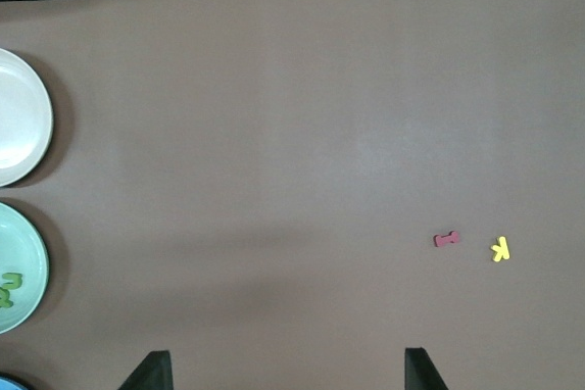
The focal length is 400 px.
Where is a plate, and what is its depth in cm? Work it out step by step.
Location: (19, 109)
Endpoints: (19, 58), (19, 178)
Size in pixels = 178 - 58 = 120 px
Physical size ≈ 16.9 cm
Depth = focal length · physical size / size in pixels = 400 · 16.9 / 120 = 56.3 cm
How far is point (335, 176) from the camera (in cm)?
56.5
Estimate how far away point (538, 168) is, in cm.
55.7
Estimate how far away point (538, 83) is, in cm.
55.2
